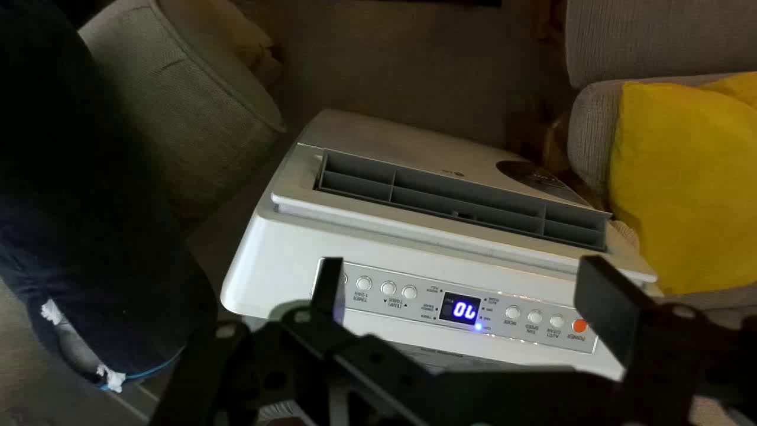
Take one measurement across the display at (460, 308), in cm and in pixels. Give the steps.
Actual span ≈ 4.0 cm
Endpoints: (441, 305), (477, 312)
Span in the image = √((477 - 441)² + (312 - 305)²) = 37 px
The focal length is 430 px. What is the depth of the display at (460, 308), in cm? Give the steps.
Depth = focal length · actual span / span in the image = 430 · 4.0 / 37 = 46.5 cm
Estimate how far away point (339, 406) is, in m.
0.097
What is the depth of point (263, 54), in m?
1.017
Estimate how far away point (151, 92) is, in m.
0.492
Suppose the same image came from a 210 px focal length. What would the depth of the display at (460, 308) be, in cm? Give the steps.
Depth = focal length · actual span / span in the image = 210 · 4.0 / 37 = 22.7 cm
